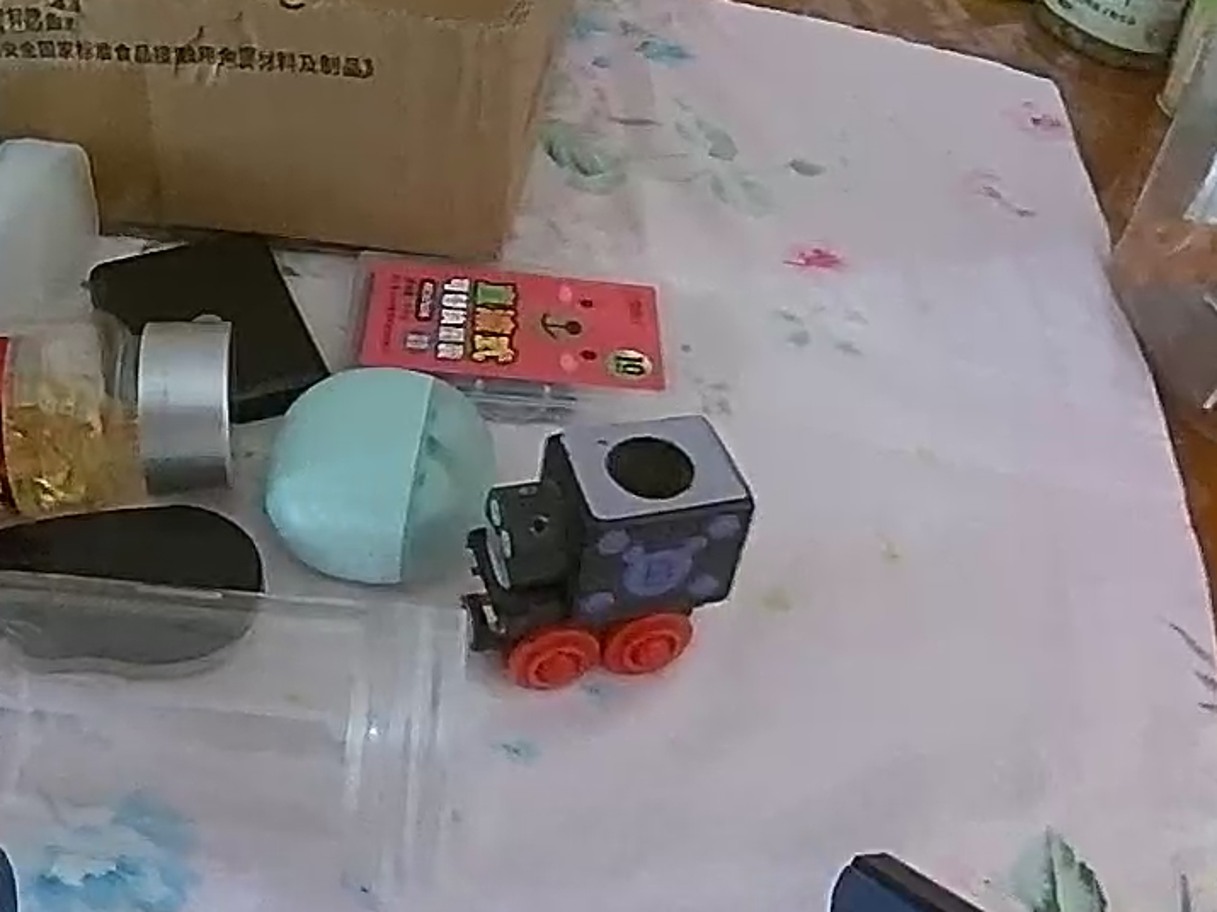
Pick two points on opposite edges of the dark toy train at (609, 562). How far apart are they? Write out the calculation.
Real span: about 5.2 cm
Edge pixels: (594, 425), (622, 674)
Apparent span = sqrt((622 - 594)^2 + (674 - 425)^2) = 251 px
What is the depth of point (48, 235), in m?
0.31
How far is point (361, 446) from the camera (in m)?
0.28
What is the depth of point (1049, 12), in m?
0.51
